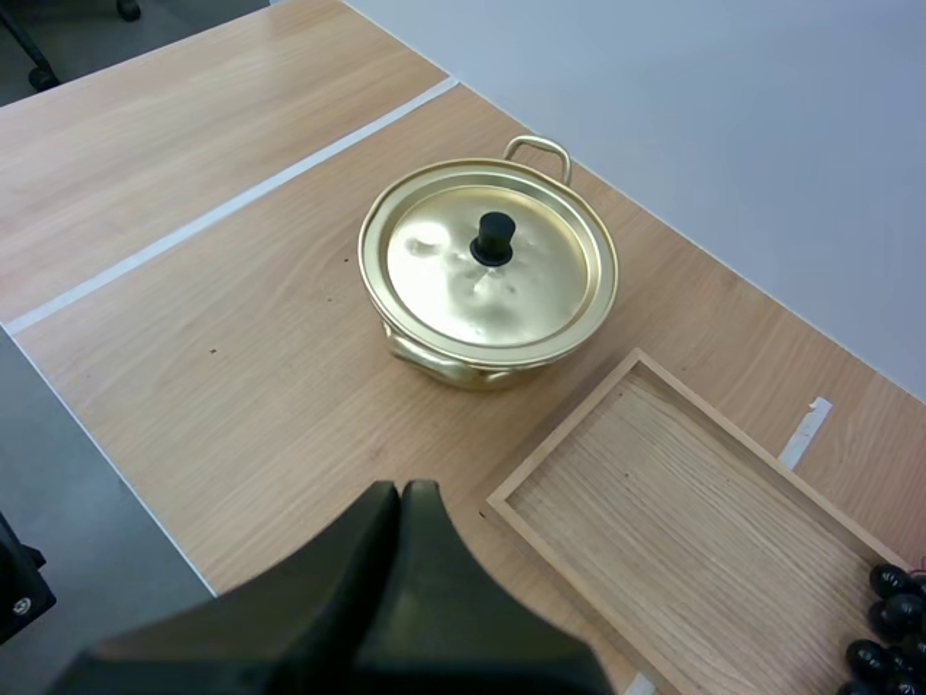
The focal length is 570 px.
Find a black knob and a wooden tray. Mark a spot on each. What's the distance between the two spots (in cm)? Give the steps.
Black knob: pixel (495, 236), depth ≈ 34.0 cm
Wooden tray: pixel (695, 507), depth ≈ 36.1 cm
Offset in the image plane ≈ 21.4 cm
Depth offset = 36.1 - 34.0 = 2.1 cm
Total distance = √(offset in the image plane² + depth offset²) = √(21.4² + 2.1²) = 21.5 cm
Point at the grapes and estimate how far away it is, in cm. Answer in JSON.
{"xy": [889, 637], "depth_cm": 31.9}
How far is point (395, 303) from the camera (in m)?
0.338
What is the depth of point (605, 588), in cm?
33.0
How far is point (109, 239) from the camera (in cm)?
42.8
